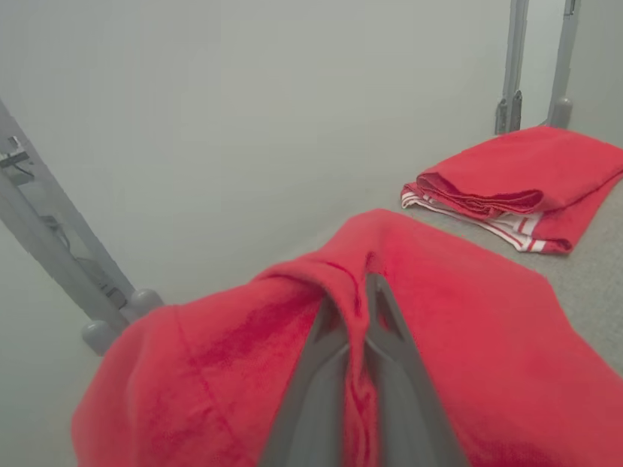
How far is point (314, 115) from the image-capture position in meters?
0.662

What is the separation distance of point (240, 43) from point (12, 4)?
0.816 ft

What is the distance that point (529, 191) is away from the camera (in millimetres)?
290

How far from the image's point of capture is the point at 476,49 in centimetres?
81.4

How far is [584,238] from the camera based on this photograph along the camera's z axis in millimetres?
289

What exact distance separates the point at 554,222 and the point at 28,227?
59.0 cm

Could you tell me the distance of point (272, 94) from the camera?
23.86 inches

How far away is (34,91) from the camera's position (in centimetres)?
45.8

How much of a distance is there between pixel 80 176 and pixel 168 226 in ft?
0.430

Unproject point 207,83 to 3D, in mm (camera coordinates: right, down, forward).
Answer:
(-143, -208, 551)

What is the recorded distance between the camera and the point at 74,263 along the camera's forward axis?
21.42 inches

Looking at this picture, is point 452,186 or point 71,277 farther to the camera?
point 71,277

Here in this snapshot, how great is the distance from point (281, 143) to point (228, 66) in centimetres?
14.0

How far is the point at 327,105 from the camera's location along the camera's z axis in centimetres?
66.6

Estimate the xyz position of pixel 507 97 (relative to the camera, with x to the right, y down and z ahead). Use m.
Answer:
(0.512, -0.359, 0.931)

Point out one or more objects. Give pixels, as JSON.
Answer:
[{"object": "red garment", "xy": [455, 363]}]

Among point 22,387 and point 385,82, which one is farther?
point 385,82
